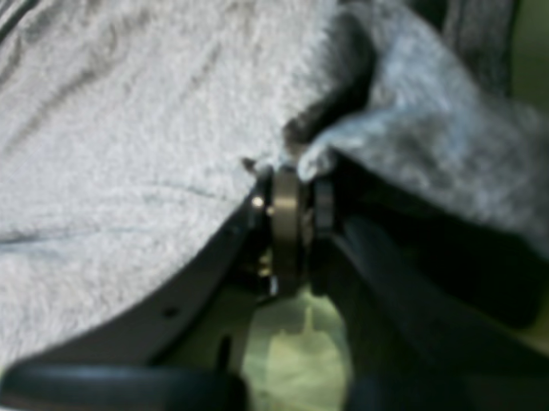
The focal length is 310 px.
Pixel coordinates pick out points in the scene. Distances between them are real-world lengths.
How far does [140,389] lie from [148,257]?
0.441ft

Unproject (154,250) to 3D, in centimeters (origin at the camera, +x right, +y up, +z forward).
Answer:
(-6.1, -2.3, 16.5)

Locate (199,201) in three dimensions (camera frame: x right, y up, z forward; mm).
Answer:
(-37, 2, 159)

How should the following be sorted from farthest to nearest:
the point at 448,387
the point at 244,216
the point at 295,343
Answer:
1. the point at 295,343
2. the point at 244,216
3. the point at 448,387

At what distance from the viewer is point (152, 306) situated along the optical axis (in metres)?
0.061

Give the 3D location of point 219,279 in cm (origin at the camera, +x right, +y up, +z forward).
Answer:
(-1.2, -1.6, 6.9)

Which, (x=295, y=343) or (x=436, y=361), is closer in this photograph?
(x=436, y=361)

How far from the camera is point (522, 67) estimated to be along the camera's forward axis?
117 mm

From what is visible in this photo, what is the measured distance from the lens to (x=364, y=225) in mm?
84

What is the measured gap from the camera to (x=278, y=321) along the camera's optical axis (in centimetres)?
13.6

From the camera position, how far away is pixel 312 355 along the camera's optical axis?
12.7 centimetres

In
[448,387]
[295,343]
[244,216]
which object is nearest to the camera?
[448,387]

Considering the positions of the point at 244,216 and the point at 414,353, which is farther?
the point at 244,216

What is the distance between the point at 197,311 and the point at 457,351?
45mm

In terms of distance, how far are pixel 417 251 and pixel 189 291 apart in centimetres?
8.3

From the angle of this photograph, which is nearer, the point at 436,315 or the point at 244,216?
the point at 436,315

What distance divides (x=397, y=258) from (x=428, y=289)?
0.011 m

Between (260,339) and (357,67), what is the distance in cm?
11.5

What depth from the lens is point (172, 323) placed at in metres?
0.056

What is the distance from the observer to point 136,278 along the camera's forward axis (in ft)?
0.537

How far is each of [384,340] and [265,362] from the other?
0.088 m

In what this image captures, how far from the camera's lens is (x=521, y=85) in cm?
11.6

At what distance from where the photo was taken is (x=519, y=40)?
0.120 meters
